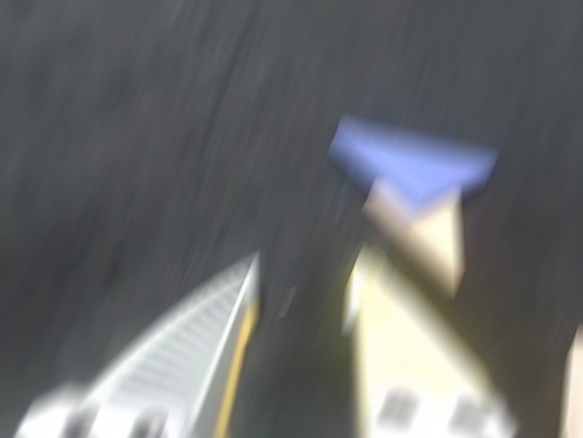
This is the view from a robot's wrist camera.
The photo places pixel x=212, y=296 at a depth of 0.113 m.
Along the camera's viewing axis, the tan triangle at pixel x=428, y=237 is 0.163 m out.
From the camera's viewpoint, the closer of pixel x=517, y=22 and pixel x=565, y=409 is pixel x=565, y=409.
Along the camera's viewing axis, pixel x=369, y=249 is 0.165 m out.
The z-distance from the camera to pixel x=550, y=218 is 0.172 m.
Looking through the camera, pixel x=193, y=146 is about 0.172 m away.
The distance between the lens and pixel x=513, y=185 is 0.175 m.
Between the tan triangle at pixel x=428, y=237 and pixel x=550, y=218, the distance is 0.055 m.
